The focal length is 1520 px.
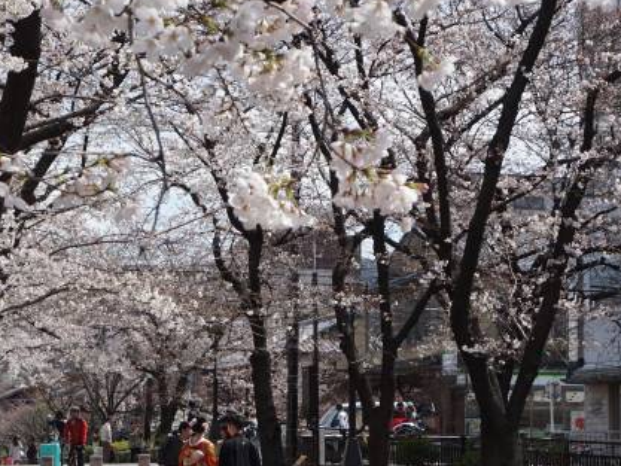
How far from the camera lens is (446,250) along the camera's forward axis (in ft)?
61.4

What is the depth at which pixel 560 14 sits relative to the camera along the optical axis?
2145cm

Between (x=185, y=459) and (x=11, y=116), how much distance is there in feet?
35.6

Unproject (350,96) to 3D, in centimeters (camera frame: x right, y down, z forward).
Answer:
(27, -94, 1049)

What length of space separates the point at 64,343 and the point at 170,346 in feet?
30.2

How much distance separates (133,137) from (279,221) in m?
14.1

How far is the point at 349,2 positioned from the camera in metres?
5.39

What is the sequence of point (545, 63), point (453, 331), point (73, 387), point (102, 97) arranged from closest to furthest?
point (102, 97), point (453, 331), point (545, 63), point (73, 387)

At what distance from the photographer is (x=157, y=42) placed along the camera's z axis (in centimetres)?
544

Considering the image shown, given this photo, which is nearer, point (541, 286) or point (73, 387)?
point (541, 286)

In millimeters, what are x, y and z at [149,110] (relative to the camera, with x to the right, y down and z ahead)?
(-608, -462, 5725)

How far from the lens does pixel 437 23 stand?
822 inches

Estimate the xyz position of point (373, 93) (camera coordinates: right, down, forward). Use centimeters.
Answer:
(77, -174, 1896)

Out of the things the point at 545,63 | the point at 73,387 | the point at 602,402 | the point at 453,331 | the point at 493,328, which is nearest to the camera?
the point at 453,331

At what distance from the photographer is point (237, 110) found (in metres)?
6.55

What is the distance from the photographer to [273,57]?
5590 millimetres

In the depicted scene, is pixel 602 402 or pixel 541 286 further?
pixel 602 402

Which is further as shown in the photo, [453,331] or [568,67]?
[568,67]

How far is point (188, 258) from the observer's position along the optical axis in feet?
143

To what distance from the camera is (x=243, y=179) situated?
5350 mm

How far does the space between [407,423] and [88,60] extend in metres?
39.1

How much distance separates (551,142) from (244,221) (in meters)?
19.5

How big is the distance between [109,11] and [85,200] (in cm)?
220
